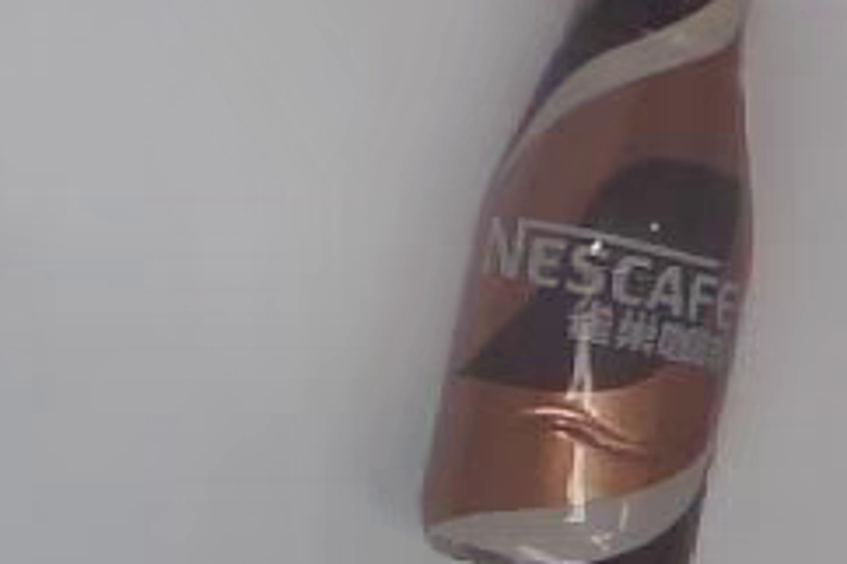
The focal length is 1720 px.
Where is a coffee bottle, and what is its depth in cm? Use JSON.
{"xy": [596, 331], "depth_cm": 33.5}
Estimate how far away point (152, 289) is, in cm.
39.2
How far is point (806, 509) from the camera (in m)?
0.39
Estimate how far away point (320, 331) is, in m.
0.39
